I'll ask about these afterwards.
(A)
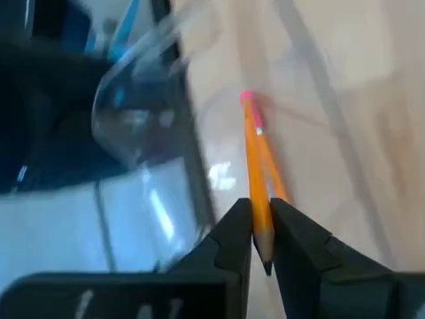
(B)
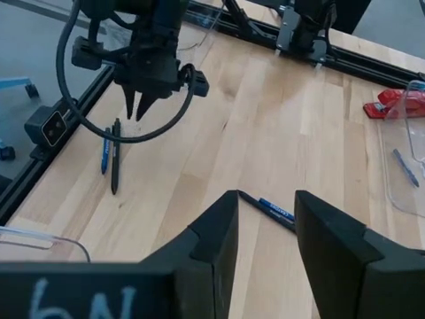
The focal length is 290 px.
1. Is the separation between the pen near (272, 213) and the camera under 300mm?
No
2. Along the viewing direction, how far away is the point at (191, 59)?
631mm
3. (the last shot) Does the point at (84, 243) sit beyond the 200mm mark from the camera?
Yes
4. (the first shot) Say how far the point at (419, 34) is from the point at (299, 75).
86mm
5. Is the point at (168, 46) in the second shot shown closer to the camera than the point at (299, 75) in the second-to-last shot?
No
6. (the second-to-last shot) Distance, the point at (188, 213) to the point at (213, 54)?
169mm
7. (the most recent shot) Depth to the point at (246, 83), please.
617mm
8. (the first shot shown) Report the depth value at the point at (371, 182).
207mm
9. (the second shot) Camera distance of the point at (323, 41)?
663mm
